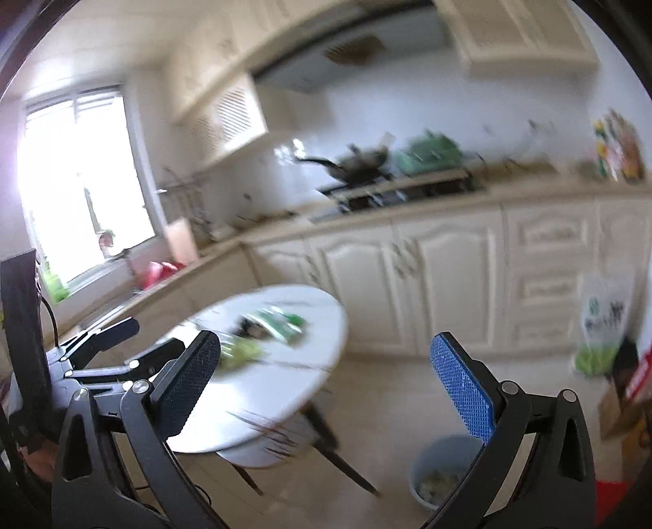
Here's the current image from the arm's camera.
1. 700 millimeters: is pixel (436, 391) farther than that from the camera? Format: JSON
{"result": true}
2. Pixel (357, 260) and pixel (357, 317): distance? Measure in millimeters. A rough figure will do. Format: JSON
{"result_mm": 290}
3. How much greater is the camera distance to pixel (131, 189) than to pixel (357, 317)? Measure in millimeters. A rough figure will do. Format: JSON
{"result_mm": 180}
